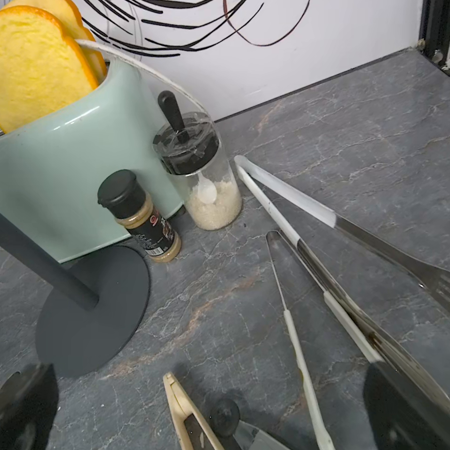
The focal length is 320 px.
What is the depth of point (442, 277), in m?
0.223
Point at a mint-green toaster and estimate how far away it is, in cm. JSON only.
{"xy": [38, 169], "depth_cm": 30.2}
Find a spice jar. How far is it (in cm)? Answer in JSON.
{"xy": [122, 195], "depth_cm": 28.3}
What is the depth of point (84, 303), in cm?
33.6
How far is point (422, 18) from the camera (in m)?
0.445
